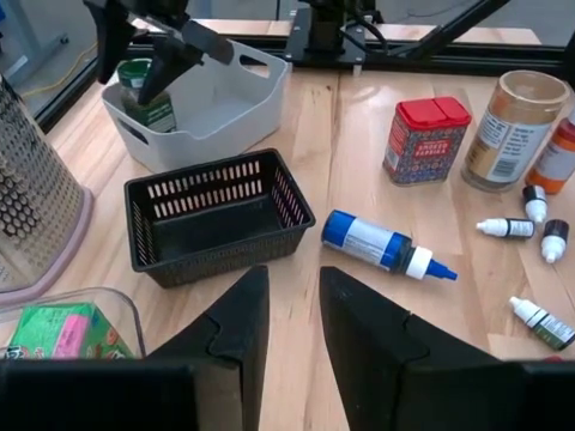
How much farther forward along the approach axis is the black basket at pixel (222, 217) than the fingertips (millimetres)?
I'd say 290 mm.
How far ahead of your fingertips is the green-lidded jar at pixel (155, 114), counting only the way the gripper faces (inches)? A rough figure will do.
Looks like 14 in.
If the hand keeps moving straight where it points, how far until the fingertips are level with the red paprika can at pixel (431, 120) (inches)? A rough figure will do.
I'd say 12 in.
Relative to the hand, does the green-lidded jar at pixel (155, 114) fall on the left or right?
I'd say left.
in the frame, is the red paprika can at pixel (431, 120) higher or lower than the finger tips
The red paprika can at pixel (431, 120) is higher in the frame.
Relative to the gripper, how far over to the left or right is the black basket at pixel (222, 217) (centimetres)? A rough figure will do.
Roughly 5 cm left.
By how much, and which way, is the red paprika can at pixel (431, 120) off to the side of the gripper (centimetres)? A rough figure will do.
Should be 16 cm right.
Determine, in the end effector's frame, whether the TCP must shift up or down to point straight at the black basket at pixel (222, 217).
Go down.
